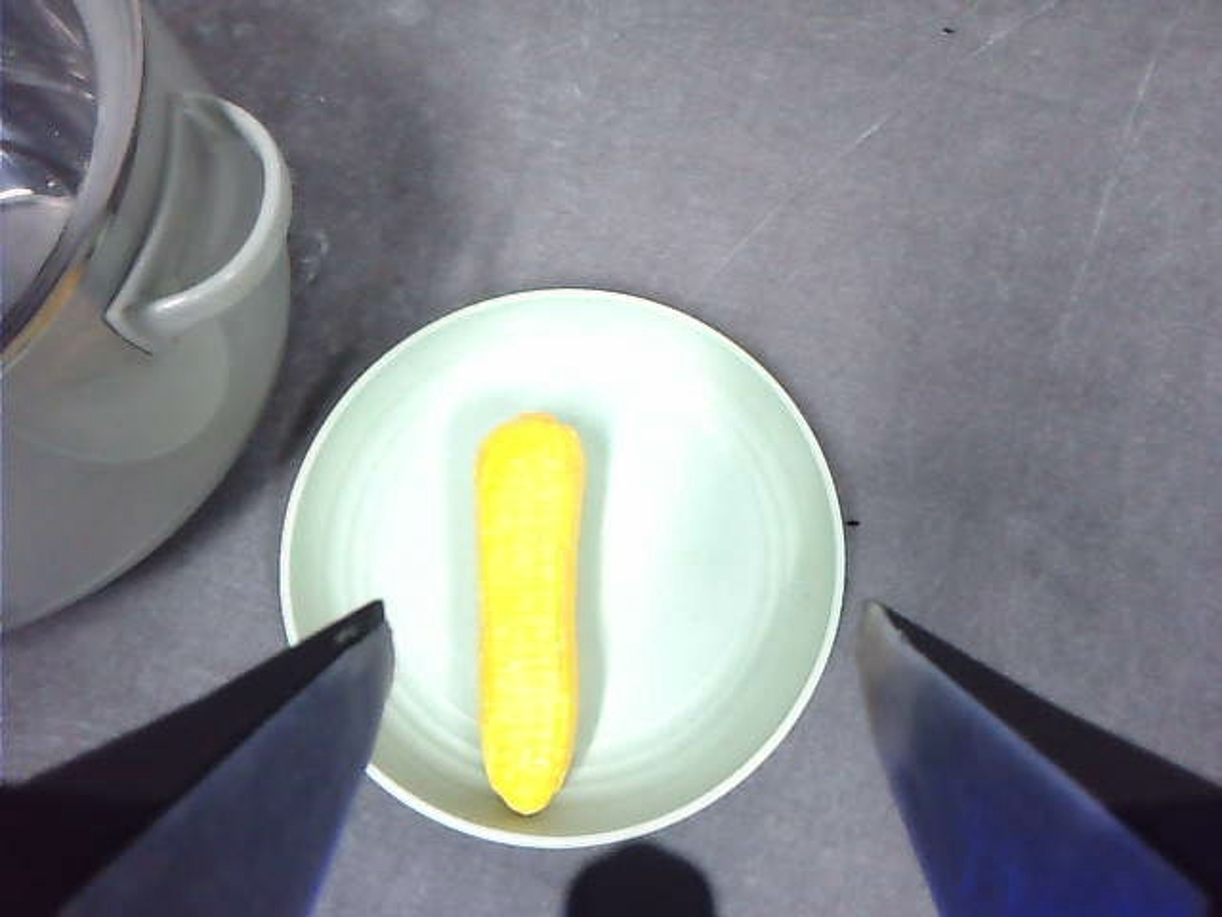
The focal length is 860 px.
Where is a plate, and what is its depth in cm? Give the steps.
Location: (728, 553)
Endpoints: (425, 326), (711, 803)
Size in pixels = sqrt((711 - 425)^2 + (803 - 326)^2) = 556 px
True size ≈ 20.1 cm
Distance from the camera = focal length * true size / size in pixels = 860 * 20.1 / 556 = 31.1 cm
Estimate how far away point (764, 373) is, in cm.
32.9
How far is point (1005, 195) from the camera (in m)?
0.386
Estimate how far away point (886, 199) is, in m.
0.384
